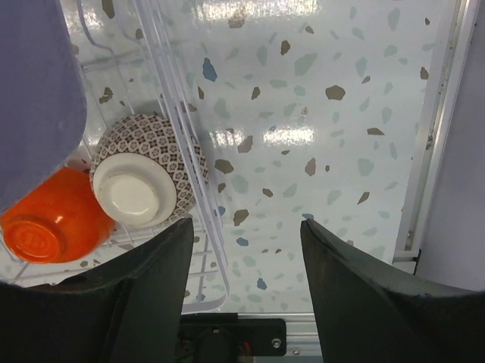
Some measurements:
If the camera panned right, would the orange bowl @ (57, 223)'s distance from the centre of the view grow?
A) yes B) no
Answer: A
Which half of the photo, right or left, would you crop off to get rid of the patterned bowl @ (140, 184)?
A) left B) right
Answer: A
